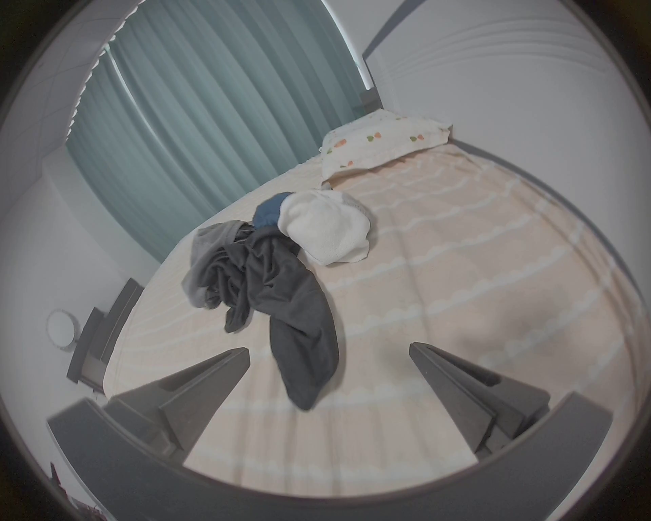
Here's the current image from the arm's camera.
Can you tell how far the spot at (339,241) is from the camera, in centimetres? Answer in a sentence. The spot at (339,241) lies at roughly 27.0 cm from the camera.
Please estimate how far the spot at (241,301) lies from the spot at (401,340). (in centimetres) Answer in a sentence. The spot at (241,301) and the spot at (401,340) are 27.6 cm apart.
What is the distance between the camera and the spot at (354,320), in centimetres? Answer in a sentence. The camera is separated from the spot at (354,320) by 21.5 cm.
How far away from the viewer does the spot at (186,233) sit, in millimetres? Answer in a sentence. The camera sees the spot at (186,233) at a depth of 1792 mm.
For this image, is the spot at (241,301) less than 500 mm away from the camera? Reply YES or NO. YES
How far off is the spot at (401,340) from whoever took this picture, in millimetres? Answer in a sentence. From the lens, the spot at (401,340) is about 171 mm away.
